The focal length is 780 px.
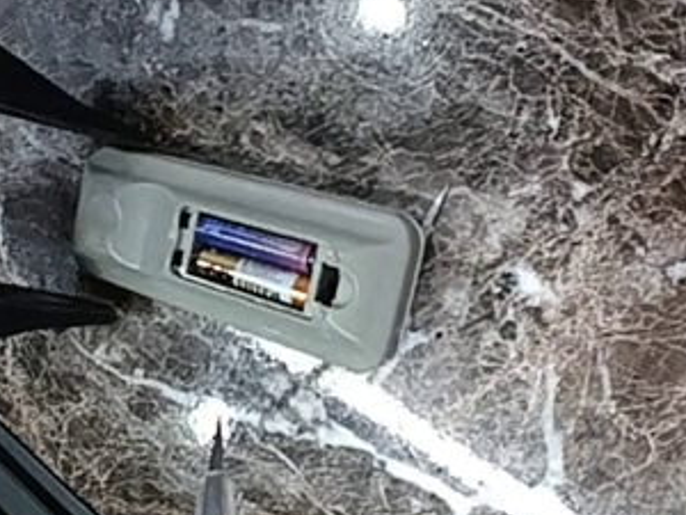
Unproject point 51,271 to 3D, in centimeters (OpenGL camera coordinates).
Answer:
(-12.1, -0.6, -31.2)

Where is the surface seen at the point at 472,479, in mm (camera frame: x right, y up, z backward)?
(41, -68, -236)

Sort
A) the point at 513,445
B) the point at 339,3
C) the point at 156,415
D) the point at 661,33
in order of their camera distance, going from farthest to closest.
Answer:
the point at 156,415
the point at 339,3
the point at 513,445
the point at 661,33

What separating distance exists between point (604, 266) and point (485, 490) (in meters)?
0.077

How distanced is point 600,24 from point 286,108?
0.107 m

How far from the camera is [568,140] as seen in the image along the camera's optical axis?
221mm

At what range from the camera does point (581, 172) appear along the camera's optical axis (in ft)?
0.720

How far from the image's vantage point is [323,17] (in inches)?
9.98

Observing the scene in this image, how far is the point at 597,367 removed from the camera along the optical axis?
21.9 cm

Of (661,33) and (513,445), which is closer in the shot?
(661,33)

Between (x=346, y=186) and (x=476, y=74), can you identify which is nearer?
(x=476, y=74)

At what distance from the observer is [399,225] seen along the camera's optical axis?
0.228 m

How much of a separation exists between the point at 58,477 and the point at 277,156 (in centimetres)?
17.3

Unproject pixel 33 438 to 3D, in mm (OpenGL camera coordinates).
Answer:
(-134, -80, -319)

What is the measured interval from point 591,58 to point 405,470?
0.138 metres

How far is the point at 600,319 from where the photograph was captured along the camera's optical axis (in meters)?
0.218

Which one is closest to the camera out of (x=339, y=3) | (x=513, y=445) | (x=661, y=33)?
(x=661, y=33)

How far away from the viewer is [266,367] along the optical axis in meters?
0.266

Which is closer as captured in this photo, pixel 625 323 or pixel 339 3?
pixel 625 323

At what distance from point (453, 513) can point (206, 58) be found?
0.178 metres

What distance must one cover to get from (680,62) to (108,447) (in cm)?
25.0

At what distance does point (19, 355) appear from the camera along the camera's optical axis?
322 millimetres

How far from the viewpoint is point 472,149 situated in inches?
9.19
